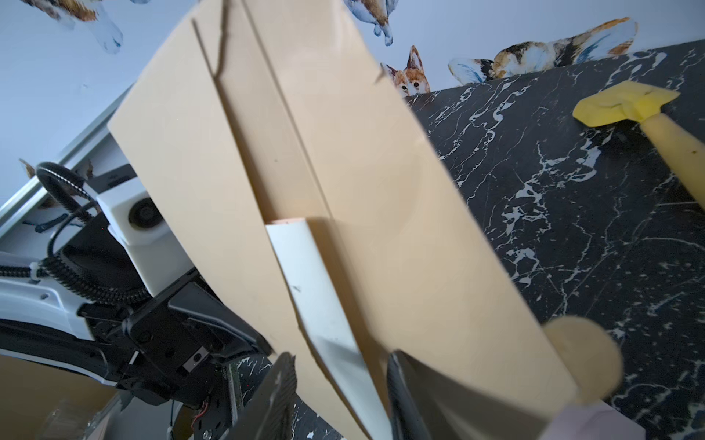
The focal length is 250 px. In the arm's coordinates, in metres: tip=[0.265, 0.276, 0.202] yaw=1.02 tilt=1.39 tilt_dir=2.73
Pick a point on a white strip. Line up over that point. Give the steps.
White strip: pixel (317, 297)
Where the gripper would land: (353, 370)
Offset right in the image: about 0.003 m
Offset up in the image: about 0.015 m
Image right, in the arm's axes = (cos(yaw), sin(yaw)) = (cos(1.02), sin(1.02)) = (0.523, 0.852)
Image up, in the arm's axes = (-sin(yaw), cos(yaw)) = (-0.852, 0.523)
Move = offset right * image right + offset up * image up = 0.003 * (0.523, 0.852) + 0.015 * (-0.852, 0.523) = (-0.011, 0.010) m
Target = tip + move = (0.265, 0.276) + (-0.011, 0.010) = (0.254, 0.286) m
Distance to move = sqrt((-0.011)^2 + 0.010^2) = 0.015 m
Lined up to begin with (within 0.02 m)? 0.015 < 0.02, so yes
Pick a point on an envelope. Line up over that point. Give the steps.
Envelope: pixel (362, 153)
Where the gripper would land: (353, 370)
Offset right in the image: about 0.045 m
Offset up in the image: about 0.018 m
Image right, in the arm's axes = (cos(yaw), sin(yaw)) = (cos(1.02), sin(1.02)) = (0.523, 0.852)
Image up, in the arm's axes = (-sin(yaw), cos(yaw)) = (-0.852, 0.523)
Move = offset right * image right + offset up * image up = 0.045 * (0.523, 0.852) + 0.018 * (-0.852, 0.523) = (0.008, 0.048) m
Target = tip + move = (0.265, 0.276) + (0.008, 0.048) = (0.273, 0.324) m
Distance to move = sqrt(0.008^2 + 0.048^2) = 0.049 m
Lined up to begin with (within 0.02 m)? 0.049 >= 0.02, so no
